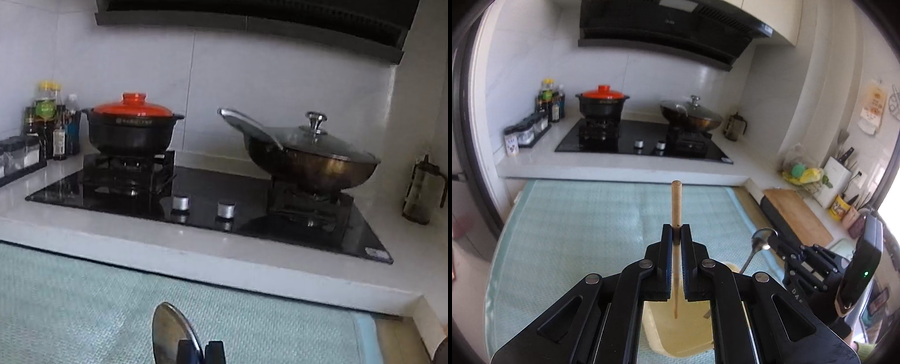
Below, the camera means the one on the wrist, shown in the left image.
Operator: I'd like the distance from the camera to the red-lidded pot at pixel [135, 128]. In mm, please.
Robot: roughly 756 mm
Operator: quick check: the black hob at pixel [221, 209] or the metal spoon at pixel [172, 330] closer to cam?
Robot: the metal spoon
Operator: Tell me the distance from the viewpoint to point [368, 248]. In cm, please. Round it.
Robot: roughly 64 cm
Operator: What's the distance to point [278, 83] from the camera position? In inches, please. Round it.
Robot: roughly 40 in
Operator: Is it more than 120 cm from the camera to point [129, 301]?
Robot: no
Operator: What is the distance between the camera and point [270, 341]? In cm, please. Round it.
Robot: roughly 43 cm
